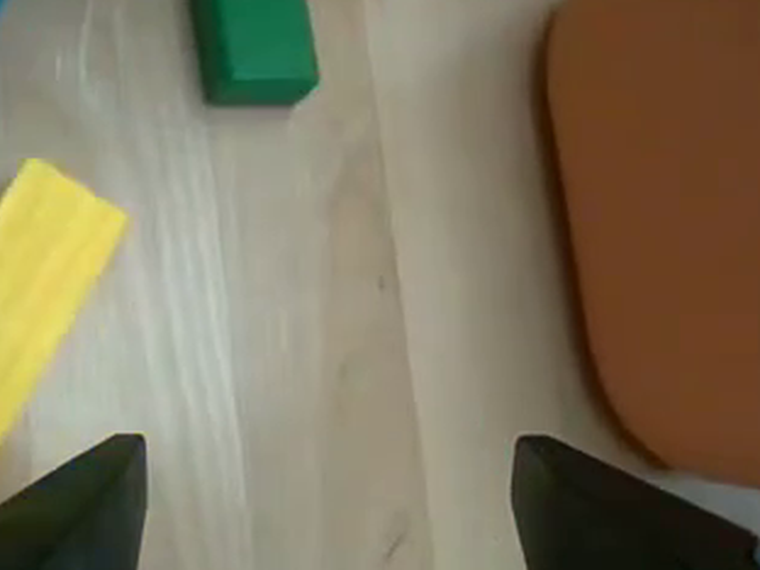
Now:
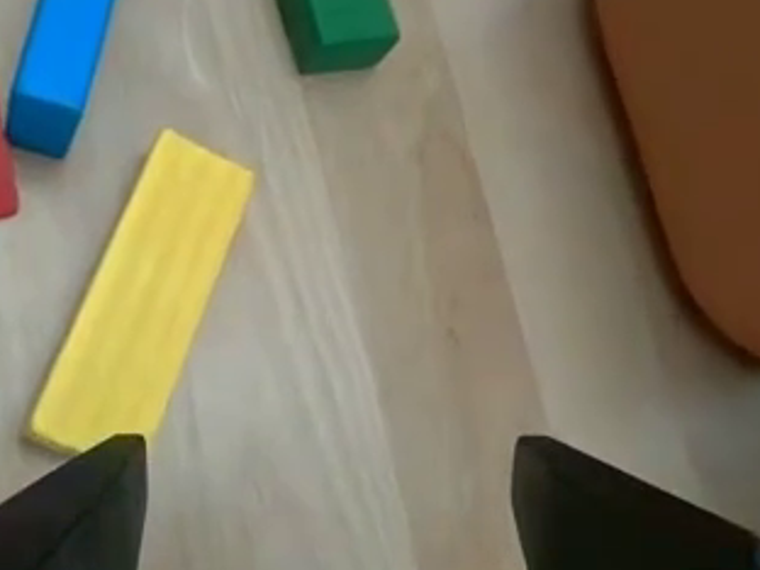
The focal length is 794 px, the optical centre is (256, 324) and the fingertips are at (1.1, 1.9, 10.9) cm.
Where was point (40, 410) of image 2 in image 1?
out of view
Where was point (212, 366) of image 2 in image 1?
[58, 418]
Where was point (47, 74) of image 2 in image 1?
out of view
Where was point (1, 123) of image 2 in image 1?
out of view
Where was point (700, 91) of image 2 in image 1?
[633, 181]
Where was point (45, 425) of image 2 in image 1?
out of view
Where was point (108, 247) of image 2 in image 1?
out of view
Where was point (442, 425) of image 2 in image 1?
[311, 503]
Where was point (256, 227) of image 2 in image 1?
[131, 268]
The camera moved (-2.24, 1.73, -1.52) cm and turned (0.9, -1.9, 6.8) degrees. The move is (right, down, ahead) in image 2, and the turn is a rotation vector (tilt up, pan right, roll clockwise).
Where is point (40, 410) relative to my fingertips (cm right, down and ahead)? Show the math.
In image 1: out of view, so can't triangulate
Estimated depth ≈ 15.3 cm
Right of the camera = (x - centre x) · depth / focal length = (40 - 256) · 15.3 / 794 = -4.2 cm
Down from the camera = (y - centre y) · depth / focal length = (410 - 324) · 15.3 / 794 = 1.7 cm
From the fingertips = (right, down, depth) - fingertips = (-4.2, 1.7, 15.3) - (1.1, 1.9, 10.9) = (-5.3, -0.2, 4.4) cm
If I closed now, would that point be between the fingertips? no
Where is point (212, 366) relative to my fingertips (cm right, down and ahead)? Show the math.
In image 1: (58, 418)
Lens distortion: small
Corrected for the turn = (58, 418) rotated by (-0.9, 1.9, -6.8) degrees = (98, 451)
Shift in x = 98 - 212 = -114 px
Pixels from centre = 98 - 256 = -158 px
Depth = (focal length · move right - pixels from centre · move ahead) / shift = (794 · (-2.24) - (-158) · (-1.52)) / (-114) = (-1778.56 - 240.16) / (-114) = -2018.72 / (-114) = 17.7 cm
Right of the camera = (x - centre x) · depth / focal length = (212 - 256) · 17.7 / 794 = -1.0 cm
Down from the camera = (y - centre y) · depth / focal length = (366 - 324) · 17.7 / 794 = 0.9 cm
From the fingertips = (right, down, depth) - fingertips = (-1.0, 0.9, 17.7) - (1.1, 1.9, 10.9) = (-2.1, -1.0, 6.8) cm
If I closed now, would that point be between the fingertips? no
